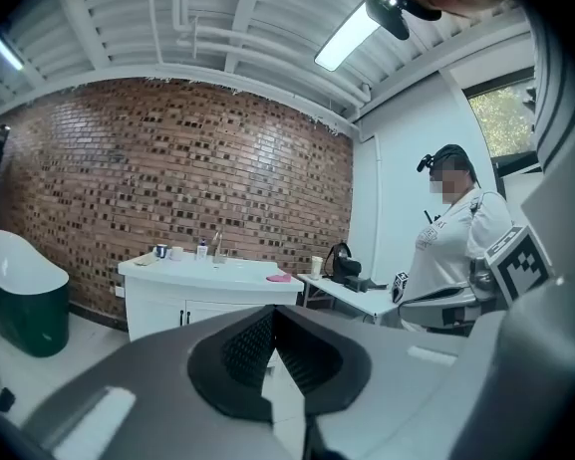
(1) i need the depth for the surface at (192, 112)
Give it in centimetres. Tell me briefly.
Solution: Looks like 100 cm.
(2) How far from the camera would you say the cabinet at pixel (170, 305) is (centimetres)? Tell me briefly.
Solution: Around 59 cm.
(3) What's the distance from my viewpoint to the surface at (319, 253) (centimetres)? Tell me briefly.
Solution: It's about 157 cm away.
